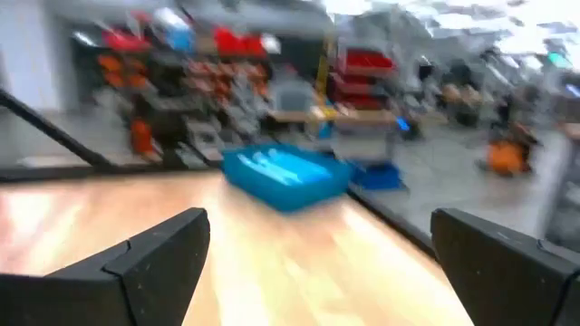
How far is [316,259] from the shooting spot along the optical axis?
40.8 cm

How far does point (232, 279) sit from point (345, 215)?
0.834 ft

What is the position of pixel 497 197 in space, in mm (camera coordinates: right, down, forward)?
(1944, 311, 2762)

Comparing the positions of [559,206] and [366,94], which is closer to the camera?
[559,206]

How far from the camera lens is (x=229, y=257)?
406 millimetres

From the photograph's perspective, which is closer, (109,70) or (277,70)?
(109,70)

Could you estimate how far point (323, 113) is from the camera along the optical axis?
2.339 meters

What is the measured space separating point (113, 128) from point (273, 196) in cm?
244.8

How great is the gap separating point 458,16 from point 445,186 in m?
2.971

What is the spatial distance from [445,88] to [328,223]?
5009 millimetres

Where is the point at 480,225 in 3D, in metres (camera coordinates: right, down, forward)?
(0.054, 0.017, 0.084)

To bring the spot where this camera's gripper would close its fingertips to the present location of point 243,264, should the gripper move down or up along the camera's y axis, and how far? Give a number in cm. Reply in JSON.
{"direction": "down", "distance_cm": 11.5}

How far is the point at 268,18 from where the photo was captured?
154.84 inches

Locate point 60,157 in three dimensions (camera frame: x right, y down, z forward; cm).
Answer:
(-57.3, -2.0, 72.0)

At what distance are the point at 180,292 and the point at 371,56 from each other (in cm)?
428.8

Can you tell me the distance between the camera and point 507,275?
71mm

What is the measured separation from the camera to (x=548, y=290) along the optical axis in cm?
6.1

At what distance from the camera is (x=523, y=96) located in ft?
13.918

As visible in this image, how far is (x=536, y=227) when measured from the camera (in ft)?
7.301

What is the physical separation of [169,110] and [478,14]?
207.28 inches

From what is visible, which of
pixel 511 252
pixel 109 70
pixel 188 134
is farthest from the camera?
pixel 109 70

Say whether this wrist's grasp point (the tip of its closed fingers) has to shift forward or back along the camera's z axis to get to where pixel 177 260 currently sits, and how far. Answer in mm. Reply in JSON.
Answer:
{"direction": "back", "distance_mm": 30}

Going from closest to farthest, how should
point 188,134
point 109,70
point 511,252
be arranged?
point 511,252
point 188,134
point 109,70

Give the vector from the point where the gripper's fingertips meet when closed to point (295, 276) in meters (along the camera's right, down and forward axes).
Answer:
(-0.005, 0.123, 0.263)

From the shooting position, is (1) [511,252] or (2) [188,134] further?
(2) [188,134]

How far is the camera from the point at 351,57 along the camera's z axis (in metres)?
3.881

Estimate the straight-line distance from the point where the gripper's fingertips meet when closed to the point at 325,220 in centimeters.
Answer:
42.2
